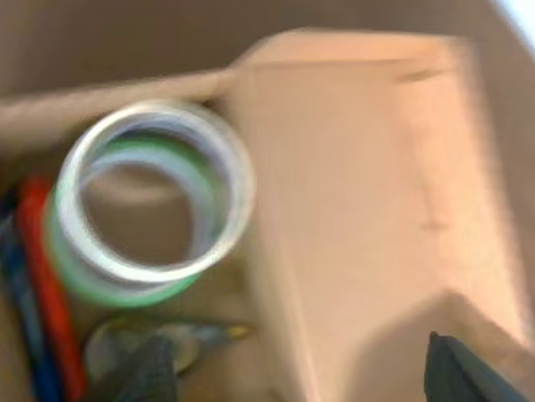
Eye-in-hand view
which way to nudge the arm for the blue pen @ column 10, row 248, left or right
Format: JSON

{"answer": "left"}

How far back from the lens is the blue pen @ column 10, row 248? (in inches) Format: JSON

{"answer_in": 11.3}

